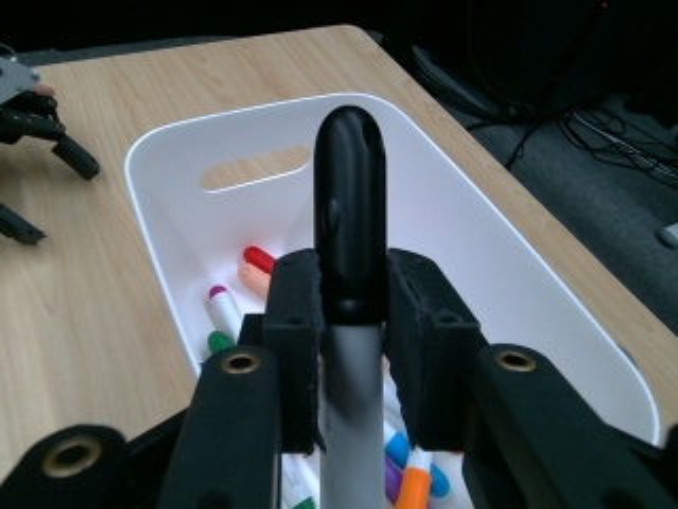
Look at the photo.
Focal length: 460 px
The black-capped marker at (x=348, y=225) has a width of 0.016 m.
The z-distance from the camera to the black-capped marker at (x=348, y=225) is 0.097 m.
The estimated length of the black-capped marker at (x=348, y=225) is 0.047 m.
